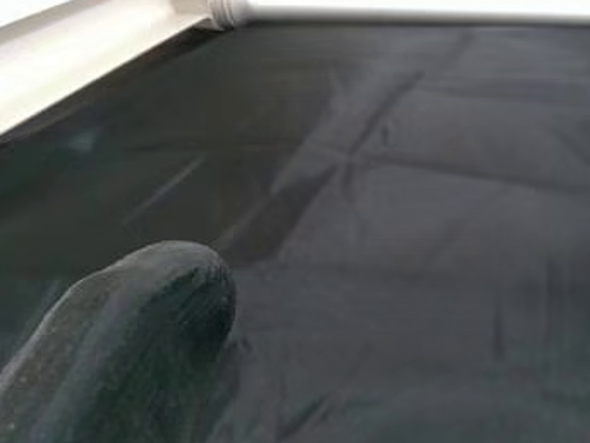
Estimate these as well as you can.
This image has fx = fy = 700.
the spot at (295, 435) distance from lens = 0.191 m
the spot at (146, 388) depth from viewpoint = 0.076 m
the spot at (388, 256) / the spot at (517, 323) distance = 0.060 m
